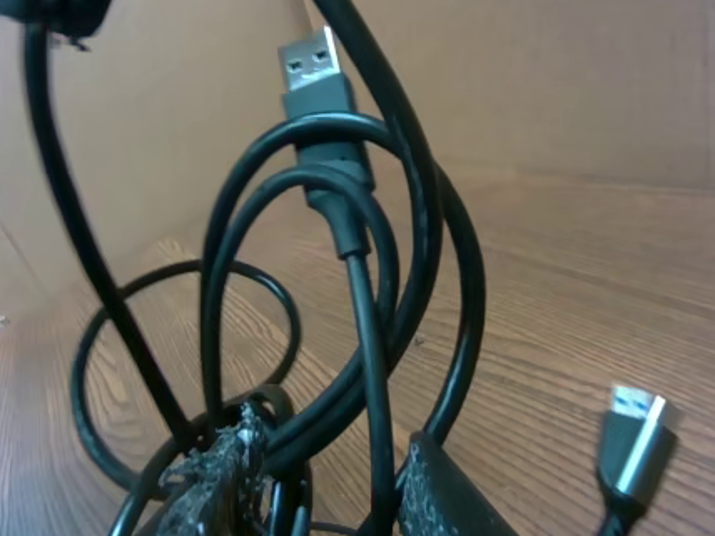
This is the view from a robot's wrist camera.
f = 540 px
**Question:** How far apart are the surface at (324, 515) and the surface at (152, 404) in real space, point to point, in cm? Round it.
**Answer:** 25

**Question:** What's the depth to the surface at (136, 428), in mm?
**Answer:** 497

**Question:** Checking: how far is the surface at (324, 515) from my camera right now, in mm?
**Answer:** 346

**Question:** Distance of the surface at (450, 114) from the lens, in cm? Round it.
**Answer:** 79

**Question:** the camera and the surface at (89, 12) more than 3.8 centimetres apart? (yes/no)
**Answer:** yes

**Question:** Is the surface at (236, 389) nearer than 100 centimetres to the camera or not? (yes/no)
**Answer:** yes

